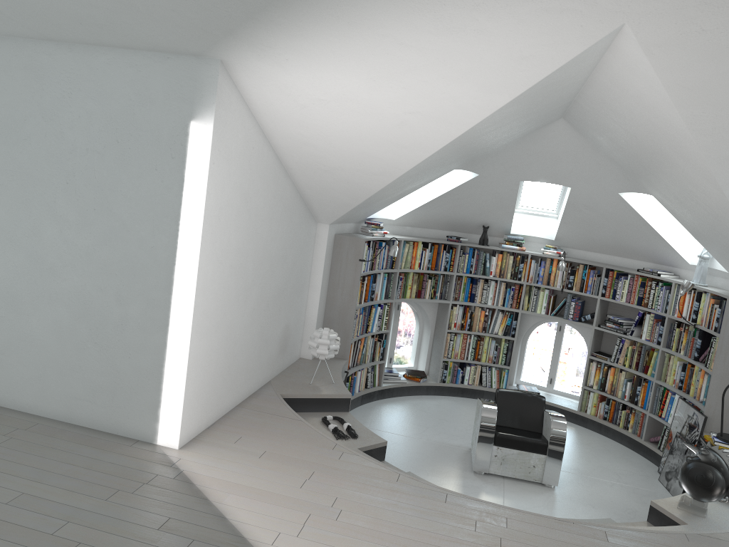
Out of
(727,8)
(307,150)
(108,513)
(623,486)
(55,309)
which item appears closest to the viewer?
(727,8)

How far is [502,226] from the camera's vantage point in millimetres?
8274

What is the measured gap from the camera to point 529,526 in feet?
12.9

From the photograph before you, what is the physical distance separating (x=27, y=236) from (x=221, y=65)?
185cm

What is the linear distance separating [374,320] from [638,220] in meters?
3.21

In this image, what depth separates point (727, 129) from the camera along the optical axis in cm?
355

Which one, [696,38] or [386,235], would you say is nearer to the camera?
[696,38]

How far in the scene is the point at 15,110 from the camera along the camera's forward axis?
14.3 feet

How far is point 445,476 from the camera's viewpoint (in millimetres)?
6034

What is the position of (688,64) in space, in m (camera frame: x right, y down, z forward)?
(1.60, -0.94, 3.12)

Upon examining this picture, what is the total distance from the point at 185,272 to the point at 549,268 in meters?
5.36

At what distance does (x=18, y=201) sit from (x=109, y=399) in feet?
4.99

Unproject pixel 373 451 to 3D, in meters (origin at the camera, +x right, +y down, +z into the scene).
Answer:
(0.07, 1.64, 5.27)

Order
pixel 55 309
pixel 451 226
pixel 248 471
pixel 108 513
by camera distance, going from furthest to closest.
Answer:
1. pixel 451 226
2. pixel 55 309
3. pixel 248 471
4. pixel 108 513

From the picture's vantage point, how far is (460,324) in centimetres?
835

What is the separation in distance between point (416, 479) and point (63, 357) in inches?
103

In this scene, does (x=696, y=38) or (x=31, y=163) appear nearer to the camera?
(x=696, y=38)

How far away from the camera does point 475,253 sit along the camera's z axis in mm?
8265

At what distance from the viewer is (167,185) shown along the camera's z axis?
4158 mm

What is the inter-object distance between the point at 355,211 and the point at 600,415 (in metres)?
4.08

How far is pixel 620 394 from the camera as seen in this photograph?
24.9 feet

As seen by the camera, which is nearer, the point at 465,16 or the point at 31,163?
the point at 465,16

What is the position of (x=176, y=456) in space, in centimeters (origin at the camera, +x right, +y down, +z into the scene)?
(-125, 134, 421)
